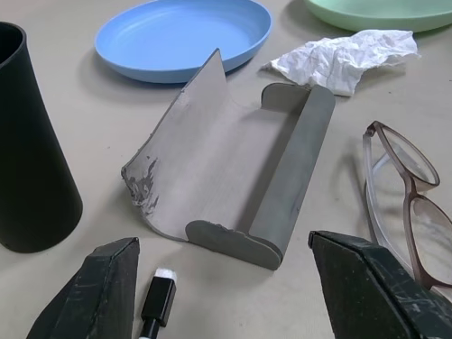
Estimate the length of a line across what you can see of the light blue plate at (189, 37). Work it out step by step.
Real size ~ 18.1 cm
Edges: (97, 53), (271, 24)
Size in the image = sqrt((271 - 97)**2 + (53 - 24)**2) = 176 px
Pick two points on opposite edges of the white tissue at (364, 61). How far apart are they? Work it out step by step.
Real size ~ 11.2 cm
Edges: (286, 77), (417, 51)
Size in the image = sqrt((417 - 286)**2 + (77 - 51)**2) = 134 px
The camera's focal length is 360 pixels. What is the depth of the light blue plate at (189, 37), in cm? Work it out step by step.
Depth = focal length * real size / size in the image = 360 * 18.1 / 176 = 37.0 cm
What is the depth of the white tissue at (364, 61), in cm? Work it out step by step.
Depth = focal length * real size / size in the image = 360 * 11.2 / 134 = 30.1 cm
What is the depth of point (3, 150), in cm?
16.4
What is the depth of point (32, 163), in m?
0.180
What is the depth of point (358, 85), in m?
0.305
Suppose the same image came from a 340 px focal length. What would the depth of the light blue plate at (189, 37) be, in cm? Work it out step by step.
Depth = focal length * real size / size in the image = 340 * 18.1 / 176 = 35.0 cm
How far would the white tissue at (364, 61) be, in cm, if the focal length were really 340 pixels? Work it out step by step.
Depth = focal length * real size / size in the image = 340 * 11.2 / 134 = 28.4 cm
